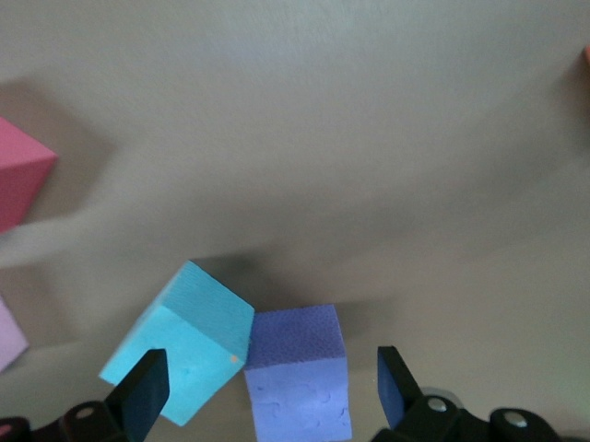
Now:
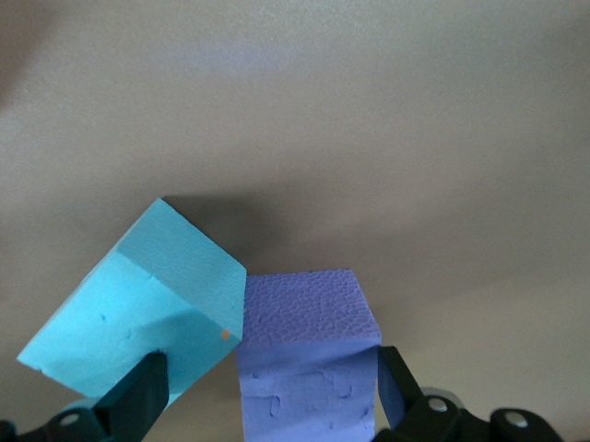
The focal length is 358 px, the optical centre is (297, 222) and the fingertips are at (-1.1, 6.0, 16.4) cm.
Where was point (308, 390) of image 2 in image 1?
[298, 398]
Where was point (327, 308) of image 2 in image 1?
[311, 337]
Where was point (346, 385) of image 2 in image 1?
[325, 393]
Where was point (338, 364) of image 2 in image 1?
[318, 378]
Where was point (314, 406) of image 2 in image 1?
[304, 409]
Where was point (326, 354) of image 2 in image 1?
[309, 372]
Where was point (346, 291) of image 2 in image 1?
[326, 322]
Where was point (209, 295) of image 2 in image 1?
[223, 331]
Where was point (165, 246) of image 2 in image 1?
[192, 297]
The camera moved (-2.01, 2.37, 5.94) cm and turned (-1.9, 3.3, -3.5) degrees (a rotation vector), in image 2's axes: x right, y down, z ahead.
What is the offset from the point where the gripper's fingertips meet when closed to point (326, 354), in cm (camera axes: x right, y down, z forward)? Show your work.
Same point in image 1: (309, 372)
Lens distortion: small
Without the rotation = (309, 372) rotated by (1.9, -3.3, 3.5) degrees = (280, 358)
Disparity in x = 280 − 326 = -46 px
Pixels from centre = 280 − 297 = -17 px
Depth = (focal length × move right − pixels from centre × move ahead) ÷ disparity = (358 × (-2.01) − (-17) × 5.94) ÷ (-46) = (-719.58 − (-100.98)) ÷ (-46) = -618.6 ÷ (-46) = 13.4 cm
Right of the camera = (x − centre x) × depth ÷ focal length = (326 − 297) × 13.4 ÷ 358 = 1.1 cm
Down from the camera = (y − centre y) × depth ÷ focal length = (354 − 222) × 13.4 ÷ 358 = 4.9 cm
Offset = (right, down, depth) − fingertips = (1.1, 4.9, 13.4) − (-1.1, 6.0, 16.4) = (2.2, -1.1, -3.0) cm
If I closed now, would that point be between the fingertips? maybe
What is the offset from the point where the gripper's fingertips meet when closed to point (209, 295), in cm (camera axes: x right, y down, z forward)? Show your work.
Same point in image 1: (223, 331)
Lens distortion: small, but the parallax is too slight for a reliable depth
Depth ≈ 14.4 cm
Right of the camera = (x − centre x) × depth ÷ focal length = (209 − 297) × 14.4 ÷ 358 = -3.5 cm
Down from the camera = (y − centre y) × depth ÷ focal length = (295 − 222) × 14.4 ÷ 358 = 2.9 cm
Offset = (right, down, depth) − fingertips = (-3.5, 2.9, 14.4) − (-1.1, 6.0, 16.4) = (-2.4, -3.1, -2.0) cm
If I closed now, would that point be between the fingertips? no
